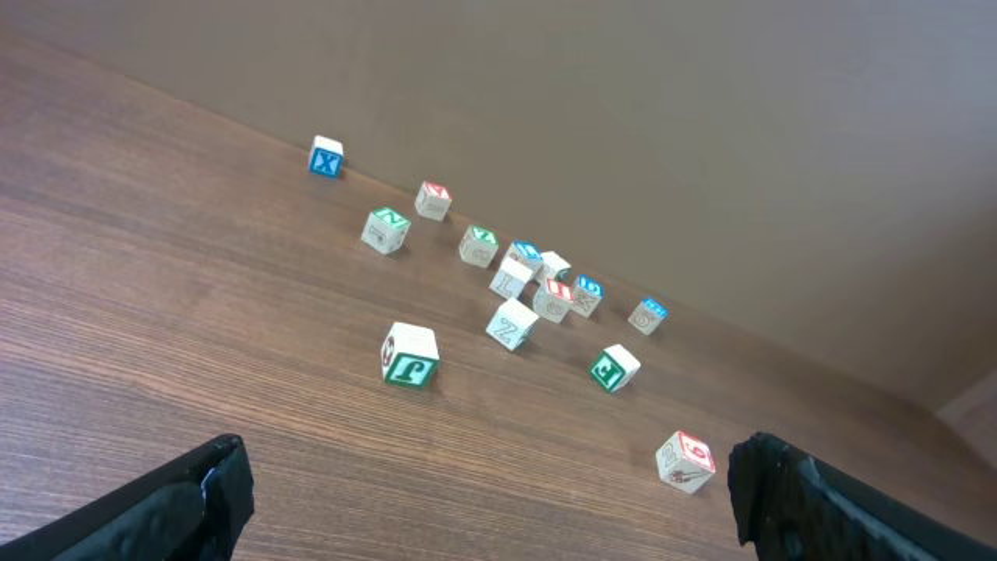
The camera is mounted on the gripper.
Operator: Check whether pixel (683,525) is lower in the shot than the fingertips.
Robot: Yes.
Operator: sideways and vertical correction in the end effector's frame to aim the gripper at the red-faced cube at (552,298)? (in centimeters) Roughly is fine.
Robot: To center the red-faced cube at (552,298) on the tool axis, the gripper moves 5 centimeters to the right and 16 centimeters down.
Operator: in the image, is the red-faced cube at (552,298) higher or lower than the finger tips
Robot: In the image, the red-faced cube at (552,298) appears higher than the finger tips.
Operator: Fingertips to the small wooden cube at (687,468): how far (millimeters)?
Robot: The distance separating the small wooden cube at (687,468) from the fingertips is 340 millimeters.
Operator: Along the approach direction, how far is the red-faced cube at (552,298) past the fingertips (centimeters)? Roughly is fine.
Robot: In the gripper's forward direction, the gap from the tips to the red-faced cube at (552,298) measures 38 centimeters.
